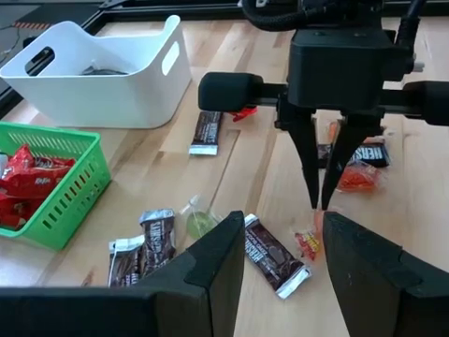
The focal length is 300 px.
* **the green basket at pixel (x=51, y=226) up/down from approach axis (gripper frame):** 0.077m down
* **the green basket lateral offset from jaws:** 0.186m left
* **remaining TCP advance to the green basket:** 0.128m
